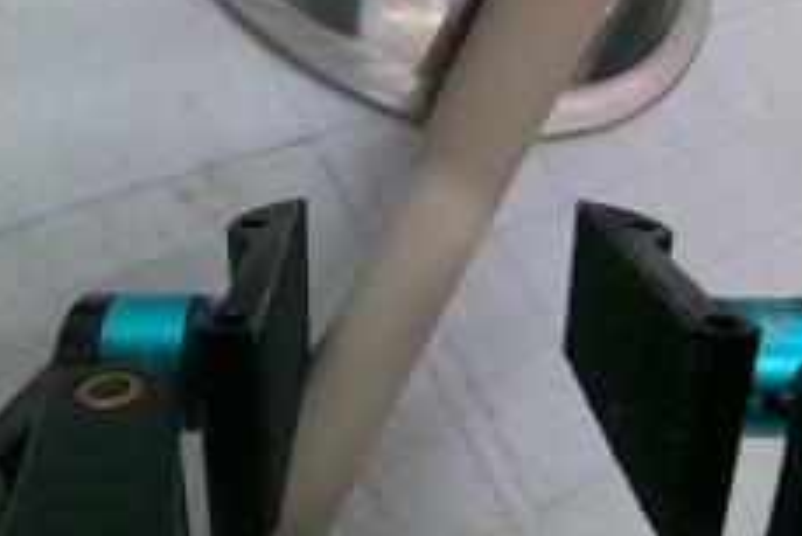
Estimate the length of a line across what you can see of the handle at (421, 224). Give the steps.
Physical span ≈ 1.4 cm
Opposite edges: (392, 209), (473, 251)
Apparent span = √((473 − 392)² + (251 − 209)²) = 91 px
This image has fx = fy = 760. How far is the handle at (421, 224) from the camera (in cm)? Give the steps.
Distance = focal length × physical span / apparent span = 760 × 1.4 / 91 = 11.7 cm
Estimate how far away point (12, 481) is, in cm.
6.5
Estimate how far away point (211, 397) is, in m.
0.07
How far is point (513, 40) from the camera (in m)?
0.13
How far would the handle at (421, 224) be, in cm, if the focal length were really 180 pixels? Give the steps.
Distance = focal length × physical span / apparent span = 180 × 1.4 / 91 = 2.8 cm
